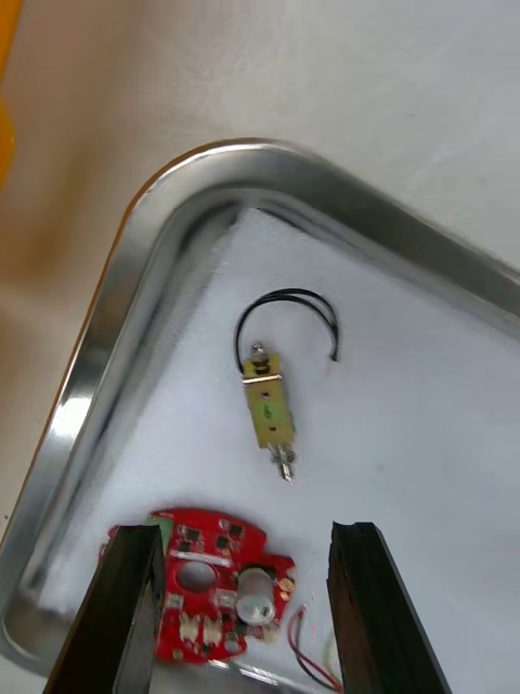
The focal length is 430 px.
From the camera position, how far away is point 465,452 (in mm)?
172

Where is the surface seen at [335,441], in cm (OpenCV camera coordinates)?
(3.5, 4.3, 17.2)

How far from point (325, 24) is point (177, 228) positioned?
0.073m

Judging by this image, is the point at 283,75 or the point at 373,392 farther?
the point at 373,392

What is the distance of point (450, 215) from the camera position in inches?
5.52

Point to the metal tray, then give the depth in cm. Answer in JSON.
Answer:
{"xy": [102, 325], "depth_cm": 12.6}

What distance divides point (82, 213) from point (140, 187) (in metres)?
0.022

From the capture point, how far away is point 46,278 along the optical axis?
0.509ft

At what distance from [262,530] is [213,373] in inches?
3.25

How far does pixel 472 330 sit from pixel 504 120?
0.068 metres

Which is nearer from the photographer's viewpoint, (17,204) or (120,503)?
(17,204)

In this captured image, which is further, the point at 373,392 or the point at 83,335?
the point at 373,392

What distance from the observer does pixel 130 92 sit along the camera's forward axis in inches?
5.13

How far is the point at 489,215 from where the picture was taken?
140 millimetres

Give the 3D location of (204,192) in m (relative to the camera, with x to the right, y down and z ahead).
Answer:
(-0.012, -0.037, 0.111)

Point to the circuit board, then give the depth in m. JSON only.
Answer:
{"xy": [200, 608], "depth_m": 0.201}

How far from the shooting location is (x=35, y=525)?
161 millimetres

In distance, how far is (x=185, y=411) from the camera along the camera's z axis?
0.168m

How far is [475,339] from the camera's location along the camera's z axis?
0.153 m
